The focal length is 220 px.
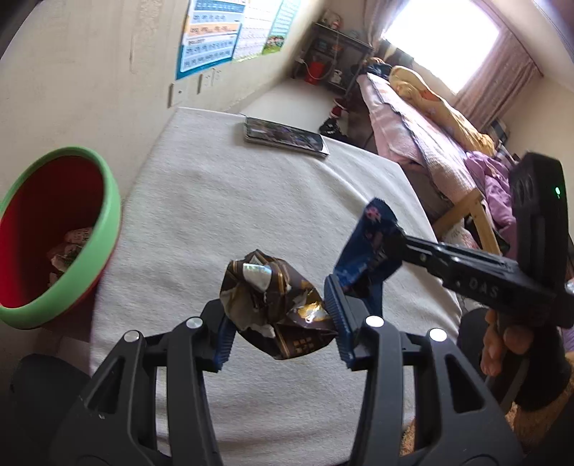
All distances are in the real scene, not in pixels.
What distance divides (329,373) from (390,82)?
6.659 feet

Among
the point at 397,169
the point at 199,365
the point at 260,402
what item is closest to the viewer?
the point at 199,365

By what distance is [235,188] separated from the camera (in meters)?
0.285

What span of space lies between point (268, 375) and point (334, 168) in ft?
1.143

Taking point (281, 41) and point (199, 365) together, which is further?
point (281, 41)

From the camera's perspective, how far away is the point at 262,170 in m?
0.322

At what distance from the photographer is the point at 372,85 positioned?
1.343 meters

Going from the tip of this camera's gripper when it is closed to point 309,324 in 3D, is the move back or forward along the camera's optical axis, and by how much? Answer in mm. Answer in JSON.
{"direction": "back", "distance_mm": 46}

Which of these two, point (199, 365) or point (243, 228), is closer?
point (199, 365)

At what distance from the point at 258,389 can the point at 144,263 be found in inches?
6.47

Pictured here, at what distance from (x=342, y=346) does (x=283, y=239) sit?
0.192 m

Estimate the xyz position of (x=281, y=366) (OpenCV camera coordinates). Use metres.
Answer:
(-0.004, 0.134, 0.180)

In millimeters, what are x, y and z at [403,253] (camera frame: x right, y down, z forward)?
(95, 22, 159)

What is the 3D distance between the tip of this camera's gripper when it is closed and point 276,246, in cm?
12.8

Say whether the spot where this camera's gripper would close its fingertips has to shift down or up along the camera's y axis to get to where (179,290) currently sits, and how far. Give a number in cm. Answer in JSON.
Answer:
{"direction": "down", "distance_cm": 2.7}

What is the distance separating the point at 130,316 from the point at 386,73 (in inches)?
98.96

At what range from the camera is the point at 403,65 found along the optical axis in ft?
6.047

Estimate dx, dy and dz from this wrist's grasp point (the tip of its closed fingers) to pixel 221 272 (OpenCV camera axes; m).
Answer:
(-0.065, 0.013, 0.085)

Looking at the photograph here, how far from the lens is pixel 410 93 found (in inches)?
47.94

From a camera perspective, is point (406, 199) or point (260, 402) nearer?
point (260, 402)

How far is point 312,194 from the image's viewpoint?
32.9 centimetres

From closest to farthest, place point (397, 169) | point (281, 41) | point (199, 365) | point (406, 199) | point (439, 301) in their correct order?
point (199, 365)
point (439, 301)
point (406, 199)
point (397, 169)
point (281, 41)

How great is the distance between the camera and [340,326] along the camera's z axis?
84mm

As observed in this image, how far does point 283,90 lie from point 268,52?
0.641 meters

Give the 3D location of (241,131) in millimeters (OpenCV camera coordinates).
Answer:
(-78, -170, 364)

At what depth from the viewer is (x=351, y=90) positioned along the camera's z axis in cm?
205.6

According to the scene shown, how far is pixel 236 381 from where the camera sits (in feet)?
0.521
